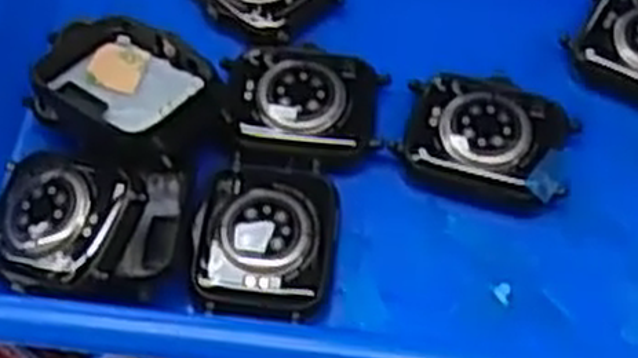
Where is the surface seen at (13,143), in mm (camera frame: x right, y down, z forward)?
(-86, -10, 305)

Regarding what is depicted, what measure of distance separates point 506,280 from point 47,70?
13.4 centimetres

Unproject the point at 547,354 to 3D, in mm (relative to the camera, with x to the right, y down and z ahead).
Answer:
(58, 44, 284)

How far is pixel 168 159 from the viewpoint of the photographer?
0.929 feet

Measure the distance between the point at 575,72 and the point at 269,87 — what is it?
0.295 feet

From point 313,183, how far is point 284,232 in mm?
17

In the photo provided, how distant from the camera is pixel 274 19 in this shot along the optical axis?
32.4 cm

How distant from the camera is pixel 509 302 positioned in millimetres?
290

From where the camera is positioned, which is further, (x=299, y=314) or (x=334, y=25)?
(x=334, y=25)

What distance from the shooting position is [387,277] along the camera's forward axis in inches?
11.43

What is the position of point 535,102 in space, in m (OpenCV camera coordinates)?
(0.060, -0.021, 0.305)

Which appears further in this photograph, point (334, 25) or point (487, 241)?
point (334, 25)

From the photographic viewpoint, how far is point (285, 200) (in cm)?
28.8

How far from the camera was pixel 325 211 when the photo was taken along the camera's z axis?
11.55 inches

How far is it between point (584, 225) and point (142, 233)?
0.388ft

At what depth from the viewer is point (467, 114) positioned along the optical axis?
30.3 centimetres

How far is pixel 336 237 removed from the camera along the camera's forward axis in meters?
0.29

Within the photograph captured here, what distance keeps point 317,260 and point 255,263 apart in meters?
0.02

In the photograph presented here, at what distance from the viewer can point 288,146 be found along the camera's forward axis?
0.988ft

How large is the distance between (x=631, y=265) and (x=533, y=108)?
0.05 metres
